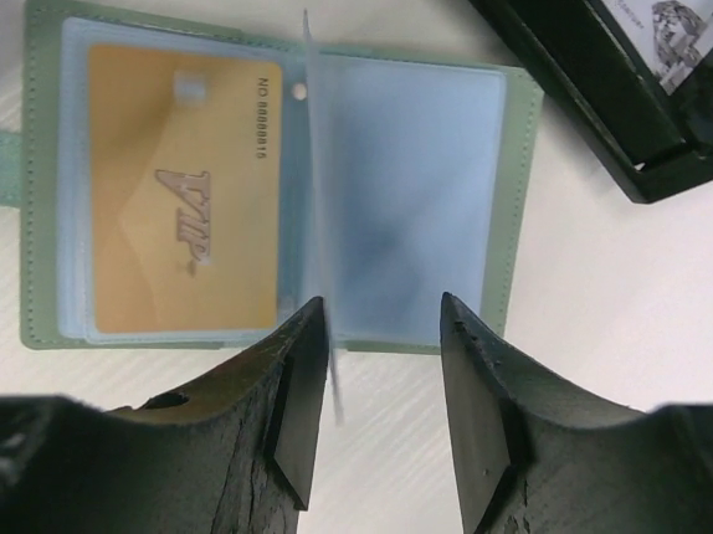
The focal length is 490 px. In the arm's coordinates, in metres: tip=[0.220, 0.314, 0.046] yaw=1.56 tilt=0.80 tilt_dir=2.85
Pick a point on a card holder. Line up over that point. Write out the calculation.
Card holder: pixel (395, 195)
Spot straight below the gripper: (368, 290)
Error right in the picture ≈ 0.010 m
Error up in the picture ≈ 0.033 m
Picture right, in the arm's axes = (cos(yaw), sin(yaw)) = (cos(1.56), sin(1.56)) = (0.011, 1.000)
Picture up, in the arm's axes = (-sin(yaw), cos(yaw)) = (-1.000, 0.011)
Move = error right × picture right + error up × picture up = 0.010 × (0.011, 1.000) + 0.033 × (-1.000, 0.011) = (-0.033, 0.010) m
Goal = tip + move = (0.220, 0.314) + (-0.033, 0.010) = (0.187, 0.324) m
Distance to move = √((-0.033)² + 0.010²) = 0.034 m
Already lined up (within 0.02 m)? 0.034 ≥ 0.02, so no
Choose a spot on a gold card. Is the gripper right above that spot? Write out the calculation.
Gold card: pixel (186, 124)
Spot straight below the gripper: (368, 290)
Error right in the picture ≈ -0.058 m
Error up in the picture ≈ 0.055 m
Picture right, in the arm's axes = (cos(yaw), sin(yaw)) = (cos(1.56), sin(1.56)) = (0.011, 1.000)
Picture up, in the arm's axes = (-sin(yaw), cos(yaw)) = (-1.000, 0.011)
Move = error right × picture right + error up × picture up = -0.058 × (0.011, 1.000) + 0.055 × (-1.000, 0.011) = (-0.056, -0.057) m
Goal = tip + move = (0.220, 0.314) + (-0.056, -0.057) = (0.164, 0.257) m
Distance to move = √((-0.056)² + (-0.057)²) = 0.080 m
Lined up (within 0.02 m)? 0.080 ≥ 0.02, so no
